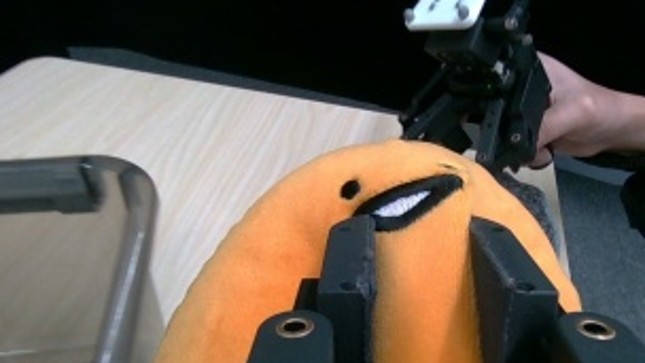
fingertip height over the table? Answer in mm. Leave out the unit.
187
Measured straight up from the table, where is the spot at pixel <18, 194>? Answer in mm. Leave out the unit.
113
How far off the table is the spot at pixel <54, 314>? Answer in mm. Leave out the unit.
17
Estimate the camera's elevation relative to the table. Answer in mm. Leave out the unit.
271
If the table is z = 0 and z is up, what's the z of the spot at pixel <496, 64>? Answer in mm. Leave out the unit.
141
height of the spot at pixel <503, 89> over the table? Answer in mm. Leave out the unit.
132
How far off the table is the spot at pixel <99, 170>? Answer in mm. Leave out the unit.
126
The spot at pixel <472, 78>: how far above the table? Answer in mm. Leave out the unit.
128
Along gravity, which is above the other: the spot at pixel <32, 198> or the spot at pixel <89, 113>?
spot at pixel <32, 198>
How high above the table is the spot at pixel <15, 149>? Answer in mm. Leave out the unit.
0
